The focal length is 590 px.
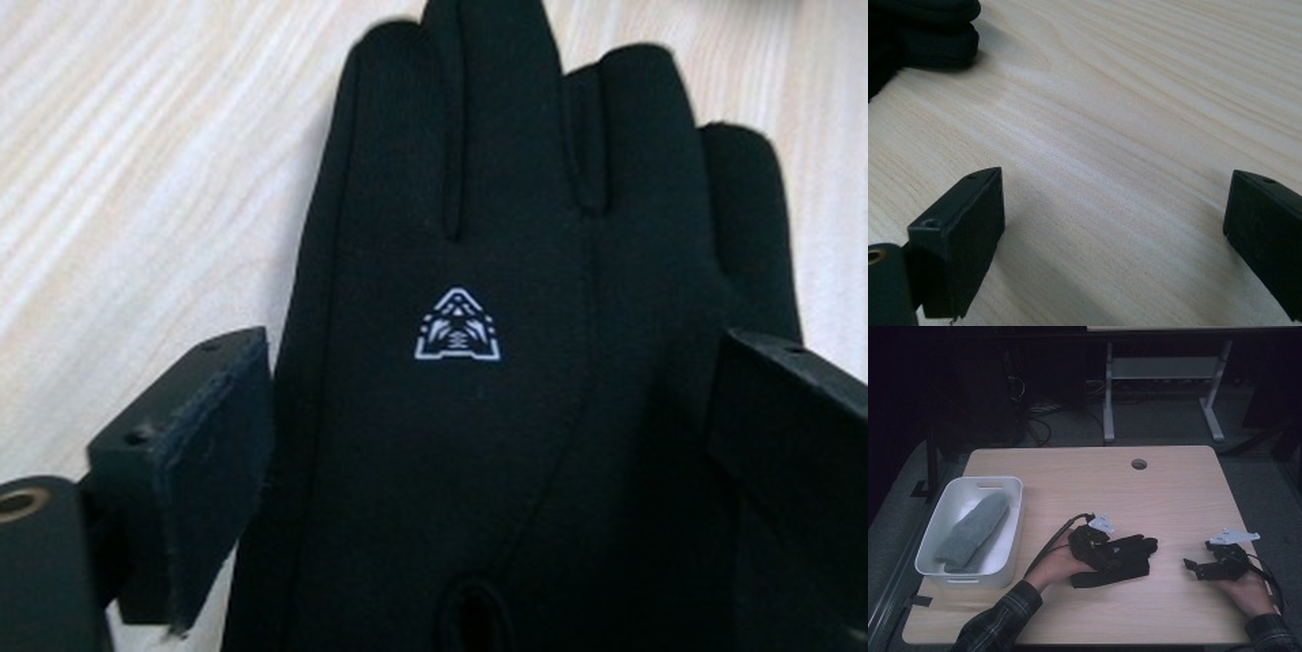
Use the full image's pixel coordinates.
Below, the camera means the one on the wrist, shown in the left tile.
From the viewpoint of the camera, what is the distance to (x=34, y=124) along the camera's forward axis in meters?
0.14

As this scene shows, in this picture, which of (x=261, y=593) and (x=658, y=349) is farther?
(x=658, y=349)

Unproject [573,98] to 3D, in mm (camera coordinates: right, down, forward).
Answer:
(38, -62, 161)

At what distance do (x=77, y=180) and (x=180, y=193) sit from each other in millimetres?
24

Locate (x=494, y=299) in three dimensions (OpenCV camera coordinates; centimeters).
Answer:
(1.2, -0.5, 11.3)

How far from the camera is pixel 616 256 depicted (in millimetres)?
124

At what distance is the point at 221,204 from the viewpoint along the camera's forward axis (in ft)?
0.46

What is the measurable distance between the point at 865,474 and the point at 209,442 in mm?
78

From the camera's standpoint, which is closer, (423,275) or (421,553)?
(421,553)

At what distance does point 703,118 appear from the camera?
0.557 feet

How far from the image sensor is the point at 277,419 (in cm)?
10.2

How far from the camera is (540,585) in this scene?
93 mm

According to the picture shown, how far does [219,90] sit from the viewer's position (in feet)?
0.51

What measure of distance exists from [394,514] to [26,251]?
10.4cm

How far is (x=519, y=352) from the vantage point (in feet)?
0.35

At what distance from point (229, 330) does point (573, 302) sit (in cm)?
7.3
